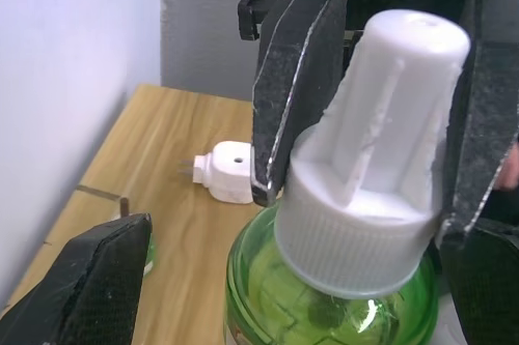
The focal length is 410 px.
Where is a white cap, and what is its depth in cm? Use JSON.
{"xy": [359, 207], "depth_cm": 6.5}
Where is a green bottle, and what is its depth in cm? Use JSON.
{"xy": [332, 294], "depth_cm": 8.1}
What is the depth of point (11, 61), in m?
0.287
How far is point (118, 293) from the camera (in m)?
0.079
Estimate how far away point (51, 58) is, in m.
0.340
